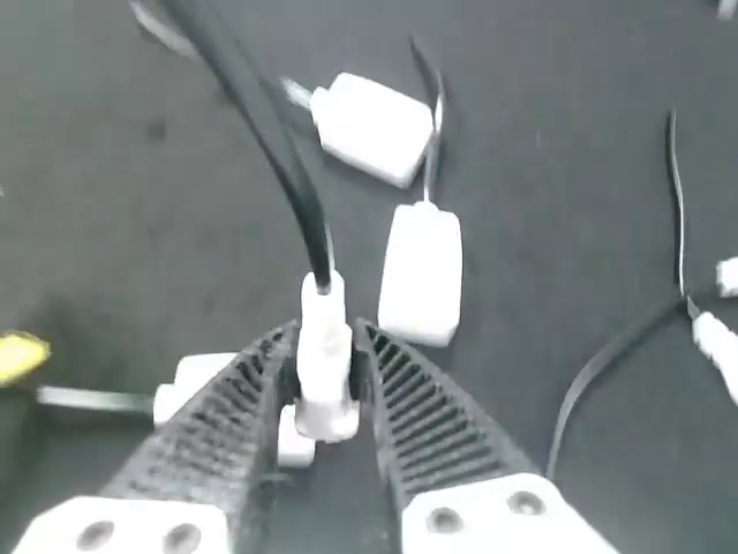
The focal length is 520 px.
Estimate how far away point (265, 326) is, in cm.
21.8
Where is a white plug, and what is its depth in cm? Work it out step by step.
Position in the image: (375, 127)
Edges: (335, 156), (370, 80)
Apparent size = √((370 − 335)² + (156 − 80)²) = 84 px
Physical size ≈ 4.2 cm
Depth = focal length × physical size / apparent size = 520 × 4.2 / 84 = 26.0 cm
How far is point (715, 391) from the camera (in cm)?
20.9
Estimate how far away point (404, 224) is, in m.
0.228
